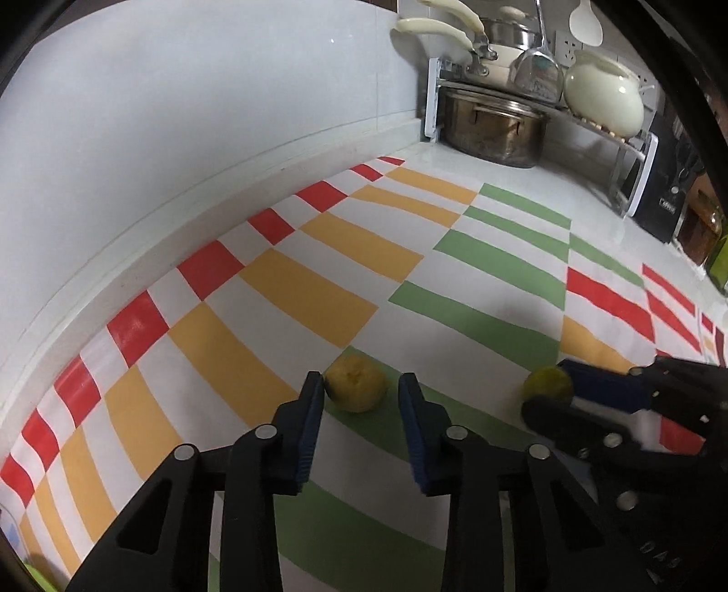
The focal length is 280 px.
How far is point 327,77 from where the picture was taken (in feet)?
0.750

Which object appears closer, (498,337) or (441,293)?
(498,337)

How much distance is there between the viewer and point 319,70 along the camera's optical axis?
0.705 ft

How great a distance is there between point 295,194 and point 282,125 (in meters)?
0.075

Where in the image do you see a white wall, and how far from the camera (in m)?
(182, 114), 0.138 m

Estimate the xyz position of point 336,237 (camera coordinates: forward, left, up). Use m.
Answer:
(0.224, 0.020, 0.059)

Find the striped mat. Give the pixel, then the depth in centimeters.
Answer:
(318,296), 18.1 centimeters

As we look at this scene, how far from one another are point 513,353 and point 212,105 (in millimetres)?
281

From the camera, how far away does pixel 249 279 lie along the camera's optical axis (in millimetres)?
193

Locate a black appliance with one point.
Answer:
(664, 200)

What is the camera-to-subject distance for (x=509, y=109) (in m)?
0.299

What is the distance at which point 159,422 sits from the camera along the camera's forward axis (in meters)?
0.119

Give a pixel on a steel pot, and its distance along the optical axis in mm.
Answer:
(494, 130), 338 mm

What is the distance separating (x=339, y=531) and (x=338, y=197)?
0.897 feet

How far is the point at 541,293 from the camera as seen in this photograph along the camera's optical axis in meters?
0.180

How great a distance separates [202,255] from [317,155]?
6.30 inches

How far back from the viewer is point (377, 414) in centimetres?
12.8

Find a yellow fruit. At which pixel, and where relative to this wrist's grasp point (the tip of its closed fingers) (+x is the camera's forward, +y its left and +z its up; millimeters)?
(356, 385), offset (-17, 1, 4)

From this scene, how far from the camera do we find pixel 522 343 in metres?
0.152

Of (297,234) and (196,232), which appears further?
(297,234)

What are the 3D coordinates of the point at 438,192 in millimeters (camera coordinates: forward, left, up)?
(280, -85, 128)

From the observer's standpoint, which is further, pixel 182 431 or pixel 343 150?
pixel 343 150

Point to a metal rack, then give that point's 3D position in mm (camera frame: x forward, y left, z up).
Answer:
(432,96), at (359, -120, 359)
